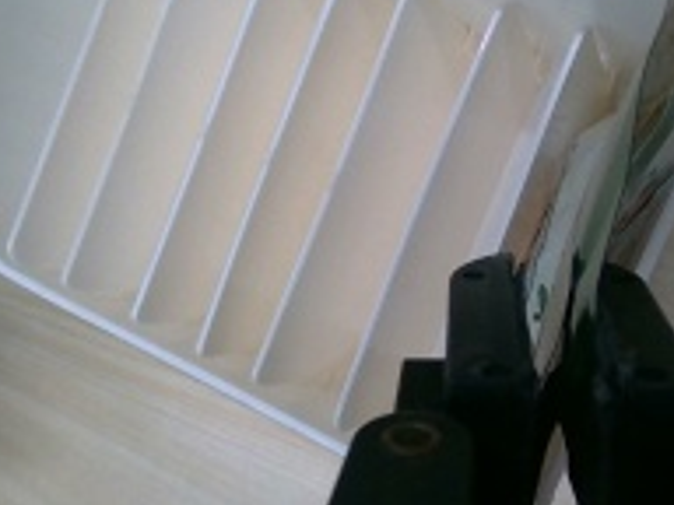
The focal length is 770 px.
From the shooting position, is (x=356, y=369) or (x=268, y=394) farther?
(x=268, y=394)

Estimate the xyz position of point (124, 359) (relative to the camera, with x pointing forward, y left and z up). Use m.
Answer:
(0.324, 0.083, -0.043)

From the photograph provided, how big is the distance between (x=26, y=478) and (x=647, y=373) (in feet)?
1.06

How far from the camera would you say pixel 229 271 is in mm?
230

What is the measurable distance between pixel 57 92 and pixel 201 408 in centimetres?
12.6

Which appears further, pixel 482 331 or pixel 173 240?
pixel 173 240

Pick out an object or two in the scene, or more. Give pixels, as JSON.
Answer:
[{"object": "flat printed packet", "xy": [668, 103]}]

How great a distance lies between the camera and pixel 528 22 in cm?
20.9

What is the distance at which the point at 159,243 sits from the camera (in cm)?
24.0

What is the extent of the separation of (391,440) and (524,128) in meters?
0.20

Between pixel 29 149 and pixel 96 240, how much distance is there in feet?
0.18

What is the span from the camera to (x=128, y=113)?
0.25m

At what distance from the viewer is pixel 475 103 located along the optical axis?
0.21m

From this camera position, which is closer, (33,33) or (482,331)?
(482,331)

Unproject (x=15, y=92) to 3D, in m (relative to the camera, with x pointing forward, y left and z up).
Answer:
(0.276, 0.105, 0.054)

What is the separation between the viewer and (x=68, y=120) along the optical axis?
26.1cm

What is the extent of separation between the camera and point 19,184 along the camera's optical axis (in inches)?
11.36

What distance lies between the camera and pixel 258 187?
22.8 cm
